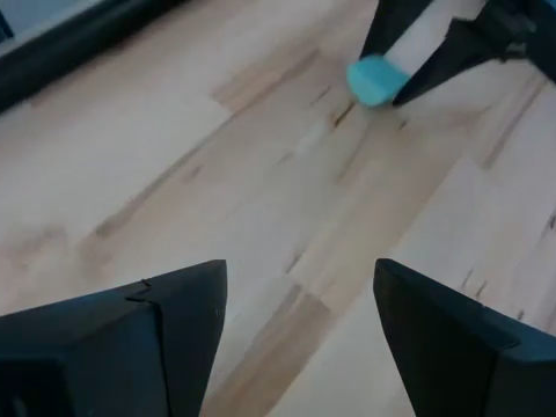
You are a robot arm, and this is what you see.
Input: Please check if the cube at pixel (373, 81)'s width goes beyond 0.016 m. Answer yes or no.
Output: Yes.
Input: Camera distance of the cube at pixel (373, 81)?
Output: 24.6 cm.
